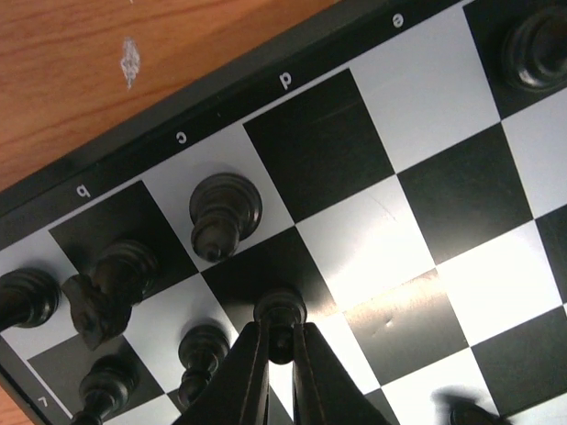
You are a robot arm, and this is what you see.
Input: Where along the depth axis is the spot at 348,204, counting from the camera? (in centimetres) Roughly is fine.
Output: 10 cm.
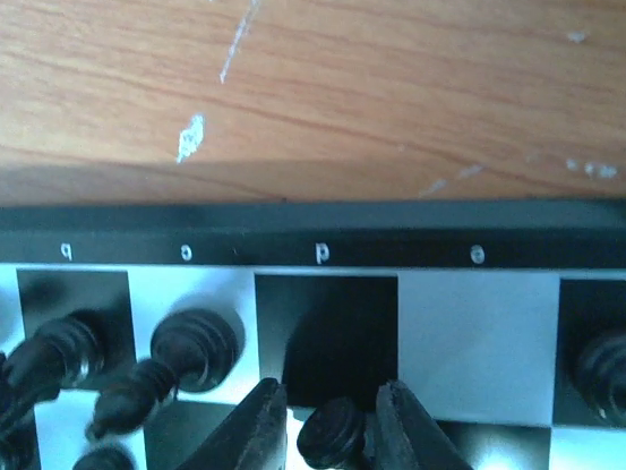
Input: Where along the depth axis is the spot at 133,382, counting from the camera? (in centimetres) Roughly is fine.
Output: 8 cm.
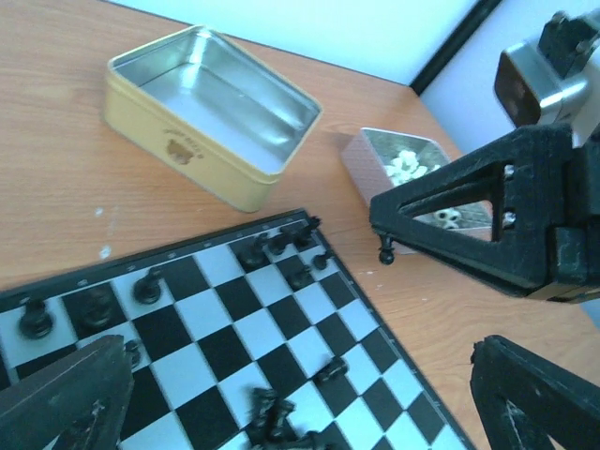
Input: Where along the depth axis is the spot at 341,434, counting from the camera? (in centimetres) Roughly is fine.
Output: 26 cm.
